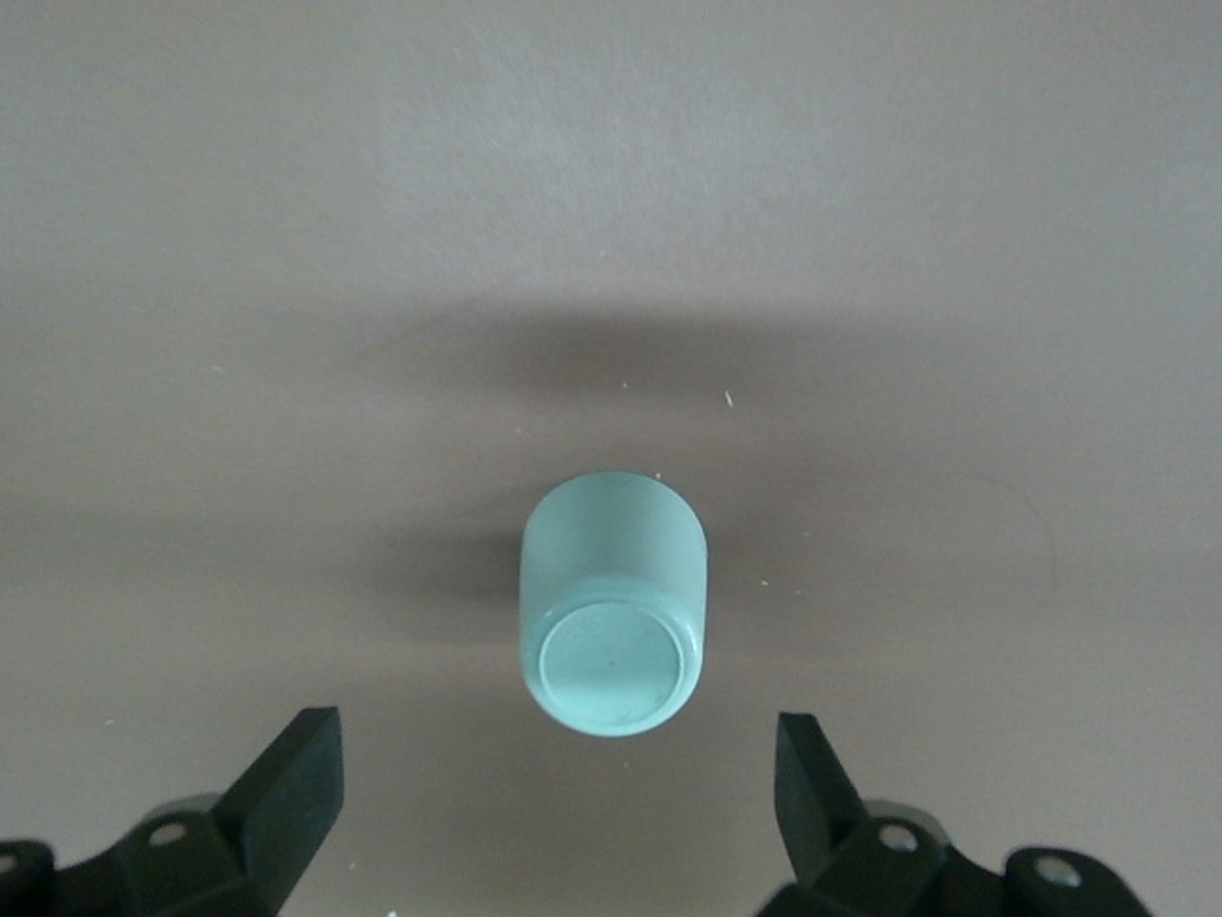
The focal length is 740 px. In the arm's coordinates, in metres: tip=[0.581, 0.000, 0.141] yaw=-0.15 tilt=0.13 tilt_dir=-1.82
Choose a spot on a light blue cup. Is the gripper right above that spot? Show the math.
Light blue cup: at (613, 543)
Where the gripper would land: (579, 620)
Gap right in the image ~ 0.009 m
Gap up in the image ~ 0.012 m
Image right, in the arm's axes = (cos(yaw), sin(yaw)) = (cos(-0.15), sin(-0.15)) = (0.989, -0.149)
Image up, in the arm's axes = (-sin(yaw), cos(yaw)) = (0.149, 0.989)
Move = gap right * image right + gap up * image up = 0.009 * (0.989, -0.149) + 0.012 * (0.149, 0.989) = (0.011, 0.011) m
Goal = tip + move = (0.581, 0.000) + (0.011, 0.011) = (0.592, 0.011) m
Length of the move = sqrt(0.011**2 + 0.011**2) = 0.016 m
Lined up (within 0.02 m)? 0.016 < 0.02, so yes
